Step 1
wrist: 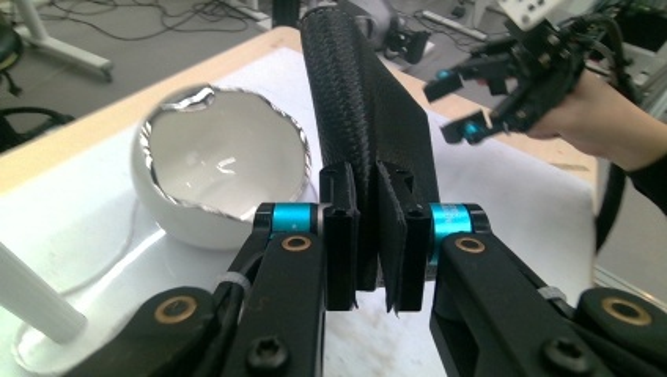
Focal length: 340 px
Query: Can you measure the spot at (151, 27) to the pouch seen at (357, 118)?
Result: About 2192 mm
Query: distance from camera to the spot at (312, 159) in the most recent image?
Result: About 393 mm
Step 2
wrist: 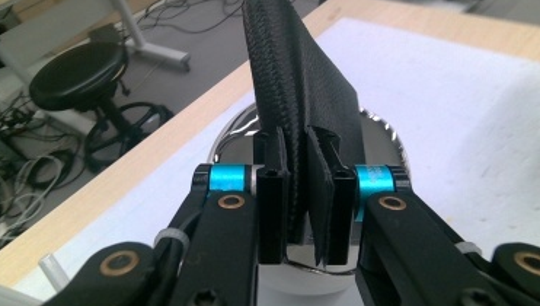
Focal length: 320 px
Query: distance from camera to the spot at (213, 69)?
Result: About 1628 mm
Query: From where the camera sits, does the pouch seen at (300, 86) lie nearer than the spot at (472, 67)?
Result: Yes
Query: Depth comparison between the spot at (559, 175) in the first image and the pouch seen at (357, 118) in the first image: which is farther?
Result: The spot at (559, 175) in the first image
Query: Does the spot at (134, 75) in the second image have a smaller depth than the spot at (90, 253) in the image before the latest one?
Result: No
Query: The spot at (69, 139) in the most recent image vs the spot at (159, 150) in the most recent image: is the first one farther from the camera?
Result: Yes
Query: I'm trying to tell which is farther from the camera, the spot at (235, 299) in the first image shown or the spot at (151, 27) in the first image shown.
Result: The spot at (151, 27) in the first image shown
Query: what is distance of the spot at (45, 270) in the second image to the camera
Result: About 164 mm
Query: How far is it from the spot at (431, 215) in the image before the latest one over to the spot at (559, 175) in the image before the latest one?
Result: About 448 mm
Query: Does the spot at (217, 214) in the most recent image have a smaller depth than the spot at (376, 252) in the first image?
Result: Yes
